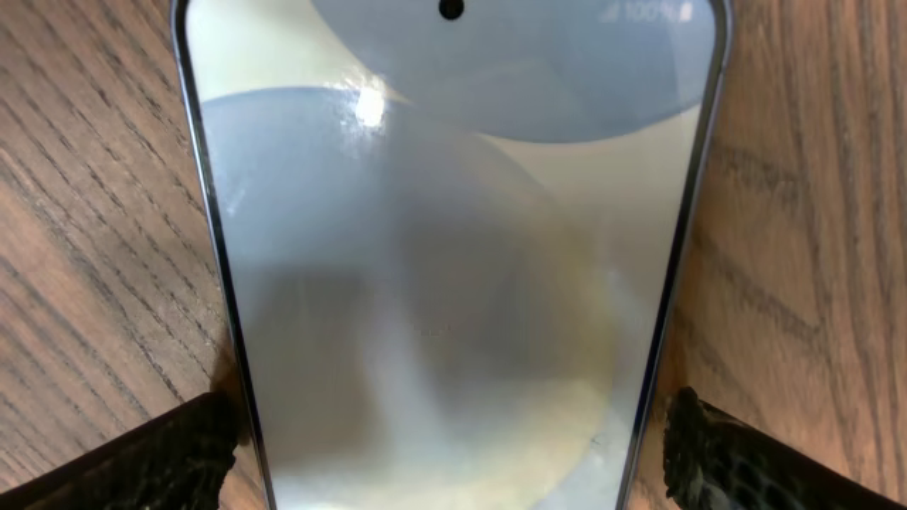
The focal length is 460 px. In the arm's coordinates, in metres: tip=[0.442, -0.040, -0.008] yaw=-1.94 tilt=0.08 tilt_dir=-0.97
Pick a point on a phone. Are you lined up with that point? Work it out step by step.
Phone: at (451, 143)
Spot straight below the gripper: (450, 418)
Offset right in the picture ≈ 0.000 m
Offset up in the picture ≈ 0.057 m
Picture right, in the arm's axes = (cos(yaw), sin(yaw)) = (cos(-1.94), sin(-1.94)) = (-0.361, -0.933)
Picture up, in the arm's axes = (-sin(yaw), cos(yaw)) = (0.933, -0.361)
Move = offset right × picture right + offset up × picture up = 0.000 × (-0.361, -0.933) + 0.057 × (0.933, -0.361) = (0.053, -0.021) m
New position = tip + move = (0.442, -0.040) + (0.053, -0.021) = (0.495, -0.061) m
Distance to move = √(0.053² + (-0.021)²) = 0.057 m
Lined up (within 0.02 m)? 0.057 ≥ 0.02, so no
